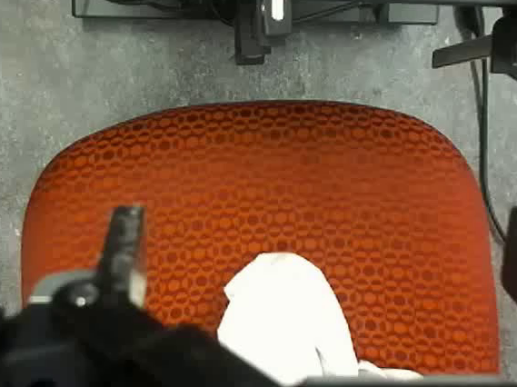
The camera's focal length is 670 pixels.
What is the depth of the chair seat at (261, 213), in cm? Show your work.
Physical size ≈ 50.5 cm
Opposite edges: (43, 170), (490, 259)
Size in the image = √((490 - 43)² + (259 - 170)²) = 456 px
Distance = focal length · physical size / size in the image = 670 · 50.5 / 456 = 74.2 cm
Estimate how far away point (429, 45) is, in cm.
127.5
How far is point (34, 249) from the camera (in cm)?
75.4
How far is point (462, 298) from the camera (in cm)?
69.3
